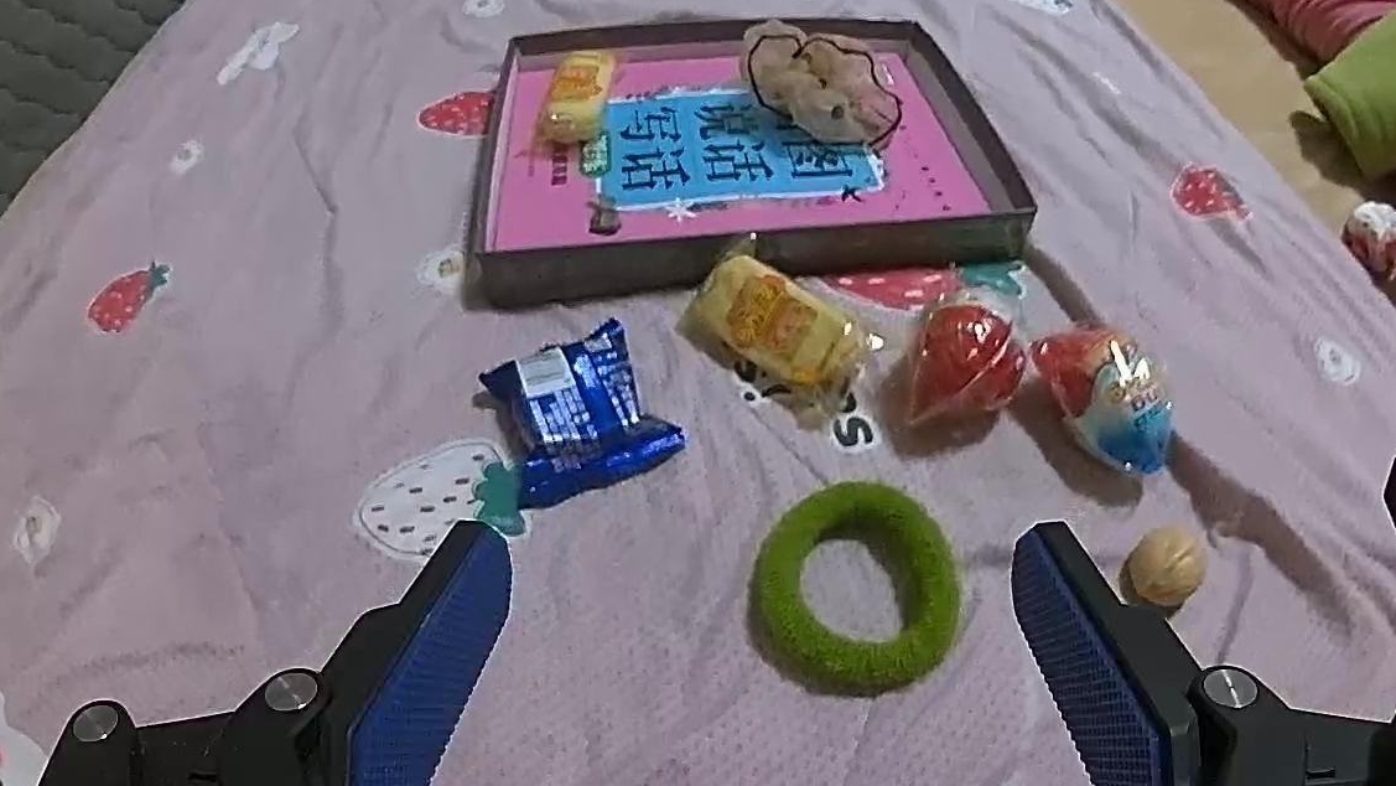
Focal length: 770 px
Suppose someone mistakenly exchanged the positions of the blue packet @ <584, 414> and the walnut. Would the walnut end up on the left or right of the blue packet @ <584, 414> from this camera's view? left
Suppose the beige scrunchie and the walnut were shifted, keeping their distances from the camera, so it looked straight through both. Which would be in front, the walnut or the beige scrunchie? the walnut
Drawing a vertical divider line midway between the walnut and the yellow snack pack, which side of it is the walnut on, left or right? right
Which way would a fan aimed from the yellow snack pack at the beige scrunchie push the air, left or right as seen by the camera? right
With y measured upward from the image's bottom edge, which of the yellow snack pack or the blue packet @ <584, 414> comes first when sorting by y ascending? the blue packet
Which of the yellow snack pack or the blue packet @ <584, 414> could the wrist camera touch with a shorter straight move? the blue packet
